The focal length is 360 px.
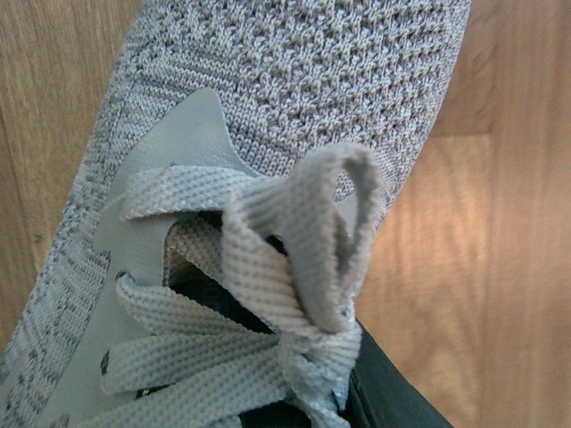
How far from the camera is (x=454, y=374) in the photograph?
212 mm

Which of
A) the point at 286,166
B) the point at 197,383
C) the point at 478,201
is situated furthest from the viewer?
the point at 478,201

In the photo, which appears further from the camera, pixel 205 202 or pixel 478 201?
pixel 478 201

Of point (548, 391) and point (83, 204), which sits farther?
point (548, 391)

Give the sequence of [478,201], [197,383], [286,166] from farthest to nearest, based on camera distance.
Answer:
[478,201]
[286,166]
[197,383]

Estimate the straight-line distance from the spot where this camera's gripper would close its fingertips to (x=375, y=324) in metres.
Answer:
0.111

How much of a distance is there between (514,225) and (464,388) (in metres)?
0.103

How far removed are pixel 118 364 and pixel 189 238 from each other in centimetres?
2.8

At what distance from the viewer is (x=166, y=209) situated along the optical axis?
6.6 centimetres

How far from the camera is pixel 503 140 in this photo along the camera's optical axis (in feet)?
0.641

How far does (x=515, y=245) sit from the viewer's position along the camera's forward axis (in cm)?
20.7

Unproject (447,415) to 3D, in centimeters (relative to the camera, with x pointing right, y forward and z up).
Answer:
(9.8, 21.4, -12.0)

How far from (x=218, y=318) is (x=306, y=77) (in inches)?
2.14

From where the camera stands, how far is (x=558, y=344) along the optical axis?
22.1cm

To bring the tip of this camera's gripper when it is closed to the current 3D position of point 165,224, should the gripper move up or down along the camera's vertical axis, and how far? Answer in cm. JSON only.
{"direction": "up", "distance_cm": 2.1}

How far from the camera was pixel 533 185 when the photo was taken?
20.4 centimetres

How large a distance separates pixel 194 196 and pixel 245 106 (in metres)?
0.025

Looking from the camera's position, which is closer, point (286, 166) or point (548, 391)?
point (286, 166)

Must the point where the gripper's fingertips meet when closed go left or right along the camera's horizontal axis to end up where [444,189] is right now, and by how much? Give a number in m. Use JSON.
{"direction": "right", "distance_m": 0.079}

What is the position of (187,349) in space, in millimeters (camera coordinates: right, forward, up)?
(-17, 63, -23)

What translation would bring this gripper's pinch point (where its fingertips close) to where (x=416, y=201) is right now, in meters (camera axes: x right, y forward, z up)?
(0.062, 0.090, 0.031)

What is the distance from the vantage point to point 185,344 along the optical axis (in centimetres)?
6.3

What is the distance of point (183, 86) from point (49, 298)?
0.064m

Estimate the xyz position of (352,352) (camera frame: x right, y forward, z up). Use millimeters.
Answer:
(11, 61, -23)

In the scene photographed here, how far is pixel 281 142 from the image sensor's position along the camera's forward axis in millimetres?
79

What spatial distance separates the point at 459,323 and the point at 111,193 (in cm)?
20.2

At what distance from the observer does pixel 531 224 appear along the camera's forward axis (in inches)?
8.16
